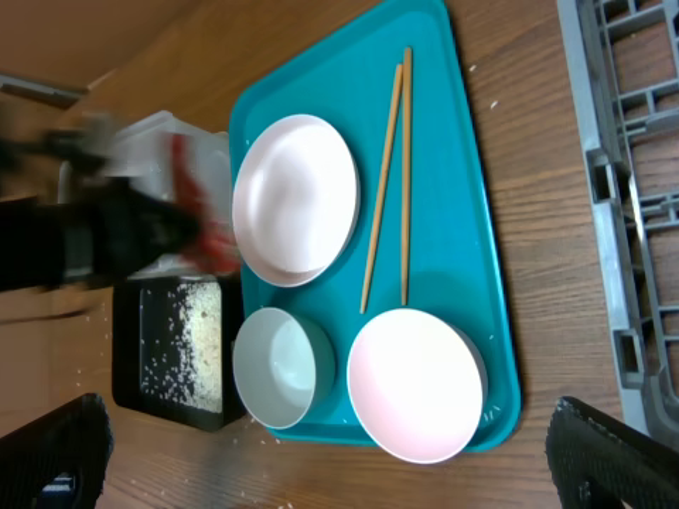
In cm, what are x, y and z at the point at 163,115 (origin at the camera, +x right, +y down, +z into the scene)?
(-19.8, -15.7, 50.8)

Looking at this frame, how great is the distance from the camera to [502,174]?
37.7 centimetres

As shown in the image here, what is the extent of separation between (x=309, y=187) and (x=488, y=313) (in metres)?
0.230

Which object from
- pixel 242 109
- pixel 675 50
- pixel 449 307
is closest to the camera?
pixel 675 50

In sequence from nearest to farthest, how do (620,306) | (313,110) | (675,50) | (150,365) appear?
(620,306)
(675,50)
(313,110)
(150,365)

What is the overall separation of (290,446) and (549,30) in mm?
468

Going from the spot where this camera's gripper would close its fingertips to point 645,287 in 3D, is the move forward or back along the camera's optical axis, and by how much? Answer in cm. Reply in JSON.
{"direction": "forward", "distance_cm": 20.9}

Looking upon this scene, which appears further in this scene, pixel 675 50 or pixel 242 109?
pixel 242 109

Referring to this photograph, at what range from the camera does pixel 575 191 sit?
343mm

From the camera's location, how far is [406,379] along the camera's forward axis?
1.301 feet

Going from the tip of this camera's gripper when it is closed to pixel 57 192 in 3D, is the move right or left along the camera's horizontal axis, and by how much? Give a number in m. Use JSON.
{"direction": "left", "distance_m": 0.201}

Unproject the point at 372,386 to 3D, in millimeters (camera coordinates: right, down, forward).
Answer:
(29, 115, 400)

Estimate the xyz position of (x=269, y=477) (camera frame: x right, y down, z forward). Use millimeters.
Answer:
(-81, 256, 524)

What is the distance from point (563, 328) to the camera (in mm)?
343

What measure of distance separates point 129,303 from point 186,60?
0.380m

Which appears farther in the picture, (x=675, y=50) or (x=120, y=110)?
(x=120, y=110)

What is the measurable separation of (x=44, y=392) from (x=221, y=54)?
2.638ft

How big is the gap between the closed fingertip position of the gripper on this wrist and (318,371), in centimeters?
35.0

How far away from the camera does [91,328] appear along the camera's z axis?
833 millimetres

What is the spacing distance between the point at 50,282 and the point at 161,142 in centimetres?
30.7

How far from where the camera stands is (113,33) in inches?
28.85

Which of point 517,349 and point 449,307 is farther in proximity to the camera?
point 449,307

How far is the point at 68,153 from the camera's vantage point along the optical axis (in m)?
0.337

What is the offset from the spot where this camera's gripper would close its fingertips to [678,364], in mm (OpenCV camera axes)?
(217, 35, 199)

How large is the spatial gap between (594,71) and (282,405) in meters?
0.401

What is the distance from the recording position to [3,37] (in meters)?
0.738

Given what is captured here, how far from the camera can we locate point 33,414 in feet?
3.050
